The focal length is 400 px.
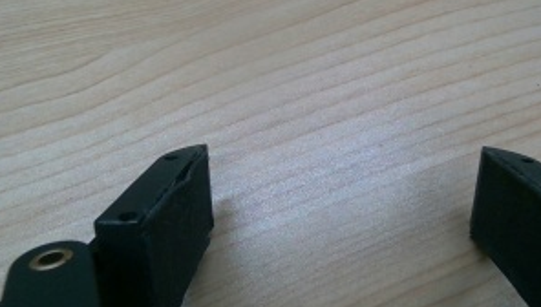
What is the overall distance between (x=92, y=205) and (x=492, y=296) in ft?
0.354

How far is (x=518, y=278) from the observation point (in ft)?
0.231

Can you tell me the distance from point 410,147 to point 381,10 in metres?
0.059

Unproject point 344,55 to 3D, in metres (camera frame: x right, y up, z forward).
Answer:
(0.025, 0.033, 0.134)

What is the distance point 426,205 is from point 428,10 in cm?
7.8

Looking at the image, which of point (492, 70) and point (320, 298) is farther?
point (492, 70)

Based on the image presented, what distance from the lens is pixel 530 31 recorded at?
13.4 cm

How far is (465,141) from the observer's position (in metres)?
0.115

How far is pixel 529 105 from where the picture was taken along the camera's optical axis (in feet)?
0.390

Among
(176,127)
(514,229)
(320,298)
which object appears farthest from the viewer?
(176,127)

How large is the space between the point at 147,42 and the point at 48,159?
5.0 cm

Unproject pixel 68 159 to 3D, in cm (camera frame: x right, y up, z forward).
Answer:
(-5.9, -0.2, 12.2)

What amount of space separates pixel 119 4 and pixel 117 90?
0.041 metres

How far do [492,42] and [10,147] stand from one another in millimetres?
160

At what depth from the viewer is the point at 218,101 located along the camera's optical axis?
0.129 m

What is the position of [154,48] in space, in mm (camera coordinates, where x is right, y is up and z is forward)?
(-40, 36, 141)

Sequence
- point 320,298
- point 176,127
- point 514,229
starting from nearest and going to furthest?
point 514,229
point 320,298
point 176,127

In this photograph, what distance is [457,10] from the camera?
0.141m

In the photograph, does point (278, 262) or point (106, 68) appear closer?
point (278, 262)

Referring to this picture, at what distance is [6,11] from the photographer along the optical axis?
15.4 centimetres

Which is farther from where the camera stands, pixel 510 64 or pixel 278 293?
pixel 510 64

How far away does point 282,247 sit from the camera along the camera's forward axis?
0.104 metres

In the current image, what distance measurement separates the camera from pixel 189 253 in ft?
0.266
